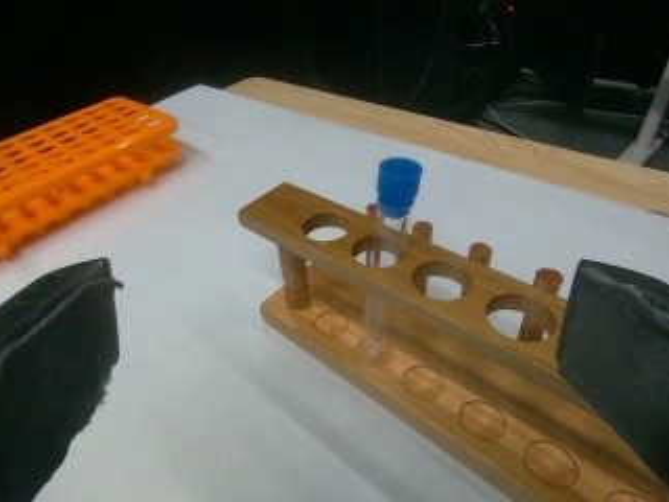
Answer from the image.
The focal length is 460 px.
The camera is separated from the brown wooden tube stand at pixel 431,314 by 6.7 in.
The camera is separated from pixel 327,65 by 65.4 in.
The camera is separated from pixel 663,442 by 2.9 in.
